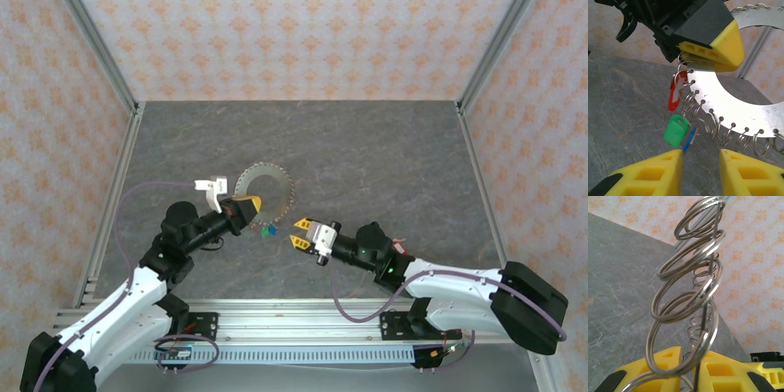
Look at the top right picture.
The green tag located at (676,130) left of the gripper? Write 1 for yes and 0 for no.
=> 1
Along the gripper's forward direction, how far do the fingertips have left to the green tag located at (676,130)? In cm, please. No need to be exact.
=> 5 centimeters
